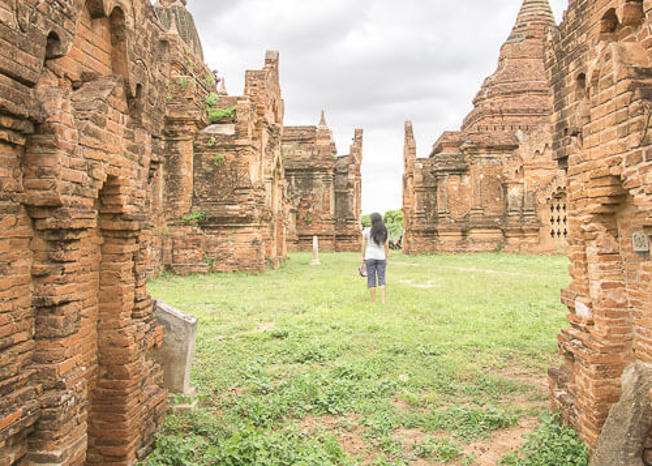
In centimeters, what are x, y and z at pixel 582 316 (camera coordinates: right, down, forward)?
(235, 75, 468)

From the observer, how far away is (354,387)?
6.26 meters

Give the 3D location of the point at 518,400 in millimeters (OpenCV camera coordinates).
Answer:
(2157, 1849, 5831)

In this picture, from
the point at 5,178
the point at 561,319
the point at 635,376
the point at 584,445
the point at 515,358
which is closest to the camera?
the point at 5,178

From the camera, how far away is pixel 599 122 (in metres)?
4.11

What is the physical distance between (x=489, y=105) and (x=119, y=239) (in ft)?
81.7

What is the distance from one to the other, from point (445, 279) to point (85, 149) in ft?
40.3

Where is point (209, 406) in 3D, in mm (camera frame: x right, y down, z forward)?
(-1259, 1871, 5877)

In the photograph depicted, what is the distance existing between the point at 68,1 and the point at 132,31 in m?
1.22

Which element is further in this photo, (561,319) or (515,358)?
(561,319)

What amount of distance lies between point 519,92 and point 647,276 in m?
24.6

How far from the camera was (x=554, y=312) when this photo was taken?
32.0 ft

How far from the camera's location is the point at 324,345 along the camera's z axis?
7846 millimetres

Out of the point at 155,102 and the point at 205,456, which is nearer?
the point at 205,456

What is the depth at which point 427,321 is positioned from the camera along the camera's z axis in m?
9.36

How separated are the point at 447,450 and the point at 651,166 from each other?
9.54 feet

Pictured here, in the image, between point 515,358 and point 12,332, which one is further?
point 515,358

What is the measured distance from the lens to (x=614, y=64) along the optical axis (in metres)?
3.70

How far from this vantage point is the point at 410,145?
93.0 feet

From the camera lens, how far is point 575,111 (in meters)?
5.01

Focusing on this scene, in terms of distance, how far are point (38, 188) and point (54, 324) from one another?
0.90 metres

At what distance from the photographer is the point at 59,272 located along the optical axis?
357 cm

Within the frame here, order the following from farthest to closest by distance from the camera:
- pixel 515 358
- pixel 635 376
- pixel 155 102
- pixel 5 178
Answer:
1. pixel 515 358
2. pixel 155 102
3. pixel 635 376
4. pixel 5 178
